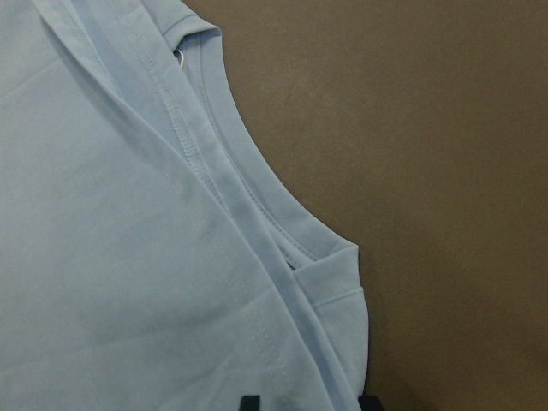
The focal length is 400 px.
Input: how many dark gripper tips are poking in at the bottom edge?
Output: Two tips
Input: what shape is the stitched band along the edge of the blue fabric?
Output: It's a curved strip that bows inward like a shallow arc.
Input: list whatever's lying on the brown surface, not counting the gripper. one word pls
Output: Shirt
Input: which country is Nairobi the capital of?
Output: Kenya
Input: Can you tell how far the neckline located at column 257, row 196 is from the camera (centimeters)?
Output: 20.2 centimetres
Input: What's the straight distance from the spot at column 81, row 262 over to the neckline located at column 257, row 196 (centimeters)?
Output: 9.7 centimetres
